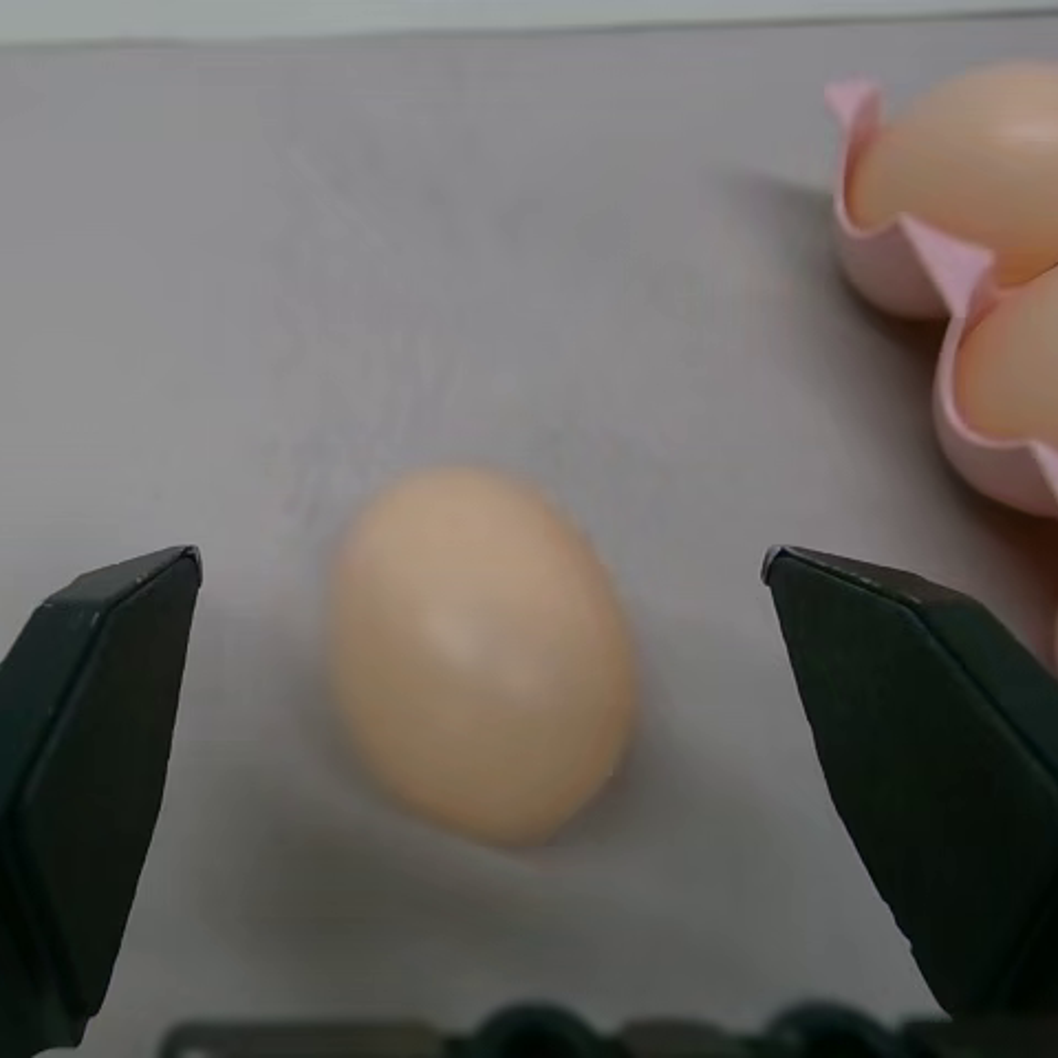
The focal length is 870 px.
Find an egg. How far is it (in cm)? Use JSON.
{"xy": [481, 660], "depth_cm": 10.3}
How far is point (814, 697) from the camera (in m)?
0.10
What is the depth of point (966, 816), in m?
0.07
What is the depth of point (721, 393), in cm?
16.8
